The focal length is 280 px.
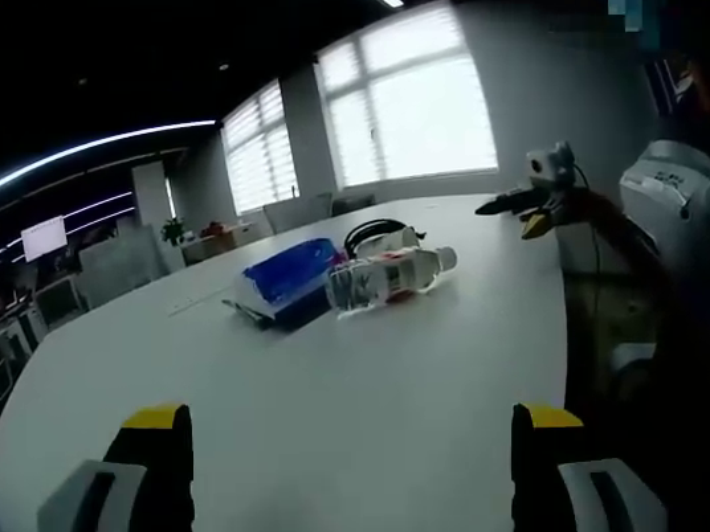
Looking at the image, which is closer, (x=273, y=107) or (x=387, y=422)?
(x=387, y=422)

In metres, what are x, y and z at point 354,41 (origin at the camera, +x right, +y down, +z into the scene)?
(-0.021, -2.515, 2.394)

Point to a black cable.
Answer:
(375, 230)

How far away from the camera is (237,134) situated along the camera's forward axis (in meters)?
4.095

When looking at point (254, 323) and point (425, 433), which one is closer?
point (425, 433)

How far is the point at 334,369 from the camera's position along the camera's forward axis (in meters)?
0.230

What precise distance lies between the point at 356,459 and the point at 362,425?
2.9 centimetres

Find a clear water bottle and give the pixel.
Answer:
(383,277)

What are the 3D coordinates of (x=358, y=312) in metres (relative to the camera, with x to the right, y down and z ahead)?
(0.004, 0.056, 0.332)

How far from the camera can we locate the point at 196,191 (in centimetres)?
545.6

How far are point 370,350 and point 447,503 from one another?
0.163m

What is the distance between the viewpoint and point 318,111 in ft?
9.718

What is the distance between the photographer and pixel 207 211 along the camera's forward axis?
5.402 meters

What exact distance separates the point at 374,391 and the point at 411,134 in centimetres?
274.1

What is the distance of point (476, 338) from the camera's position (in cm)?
23.0

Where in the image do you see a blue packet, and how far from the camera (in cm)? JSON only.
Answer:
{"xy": [286, 274], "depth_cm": 34.8}

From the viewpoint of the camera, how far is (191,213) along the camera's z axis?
5.917m

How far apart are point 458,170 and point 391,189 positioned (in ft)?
2.519

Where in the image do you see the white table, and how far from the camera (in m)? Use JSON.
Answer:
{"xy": [375, 393], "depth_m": 0.191}

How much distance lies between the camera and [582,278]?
183.8cm

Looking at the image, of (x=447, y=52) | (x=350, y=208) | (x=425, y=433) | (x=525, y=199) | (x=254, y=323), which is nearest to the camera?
(x=425, y=433)
